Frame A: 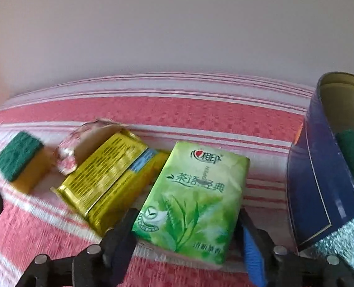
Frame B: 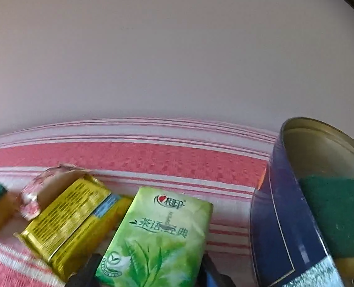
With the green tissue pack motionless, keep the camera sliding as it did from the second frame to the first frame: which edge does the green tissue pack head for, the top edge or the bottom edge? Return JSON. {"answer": "the top edge"}
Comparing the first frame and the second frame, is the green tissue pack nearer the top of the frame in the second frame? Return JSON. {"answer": "no"}
